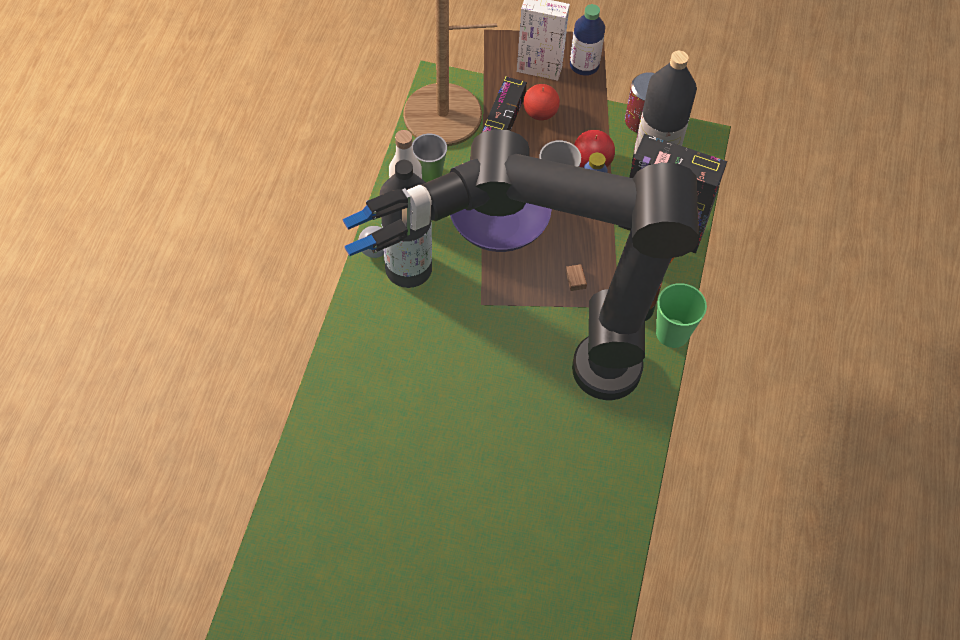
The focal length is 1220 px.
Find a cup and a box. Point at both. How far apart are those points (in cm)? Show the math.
Cup: pixel (681, 311), depth ≈ 221.4 cm
Box: pixel (542, 38), depth ≈ 242.7 cm
Gap across the image ≈ 59.6 cm
Depth gap = 242.7 − 221.4 = 21.3 cm
Total distance = √(gap across the image² + depth gap²) = √(59.6² + 21.3²) = 63.3 cm
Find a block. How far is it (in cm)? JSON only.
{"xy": [576, 277], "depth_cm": 226.1}
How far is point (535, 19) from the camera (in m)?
2.388
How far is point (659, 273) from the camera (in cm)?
184.4
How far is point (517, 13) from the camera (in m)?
3.776
